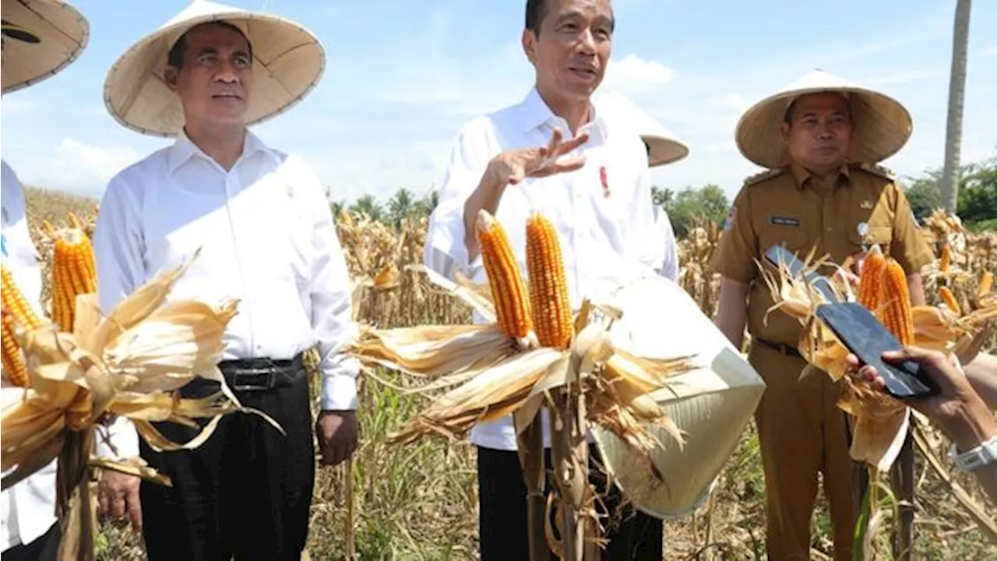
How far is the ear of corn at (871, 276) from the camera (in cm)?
228.7
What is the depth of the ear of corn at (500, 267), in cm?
171.3
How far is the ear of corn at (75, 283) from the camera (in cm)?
150.1
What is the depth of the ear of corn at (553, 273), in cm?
168.5
